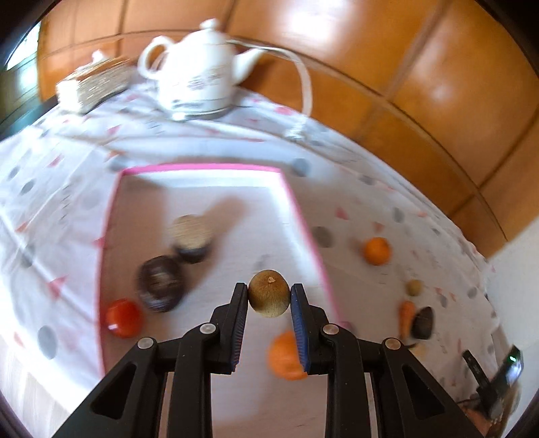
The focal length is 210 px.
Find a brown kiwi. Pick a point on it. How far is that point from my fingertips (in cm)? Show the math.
Where the fingertips would meet: pixel (267, 288), depth ≈ 13.1 cm
Brown kiwi: pixel (268, 294), depth ≈ 10.8 cm
Ahead = object depth - fingertip depth = 10.8 - 13.1 = -2.3 cm
Right of the fingertips ≈ 0.1 cm
Down from the fingertips ≈ -0.3 cm
Total distance = √(ahead² + right² + down²) = √((-2.3)² + 0.1² + (-0.3)²) = 2.3 cm
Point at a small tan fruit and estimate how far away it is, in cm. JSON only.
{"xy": [413, 287], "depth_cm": 25.0}
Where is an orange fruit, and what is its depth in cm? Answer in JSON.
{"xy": [285, 357], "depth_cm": 12.6}
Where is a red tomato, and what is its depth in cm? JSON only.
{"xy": [123, 317], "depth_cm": 11.1}
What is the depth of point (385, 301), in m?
0.23
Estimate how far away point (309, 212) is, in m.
0.26
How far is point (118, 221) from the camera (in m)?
0.16
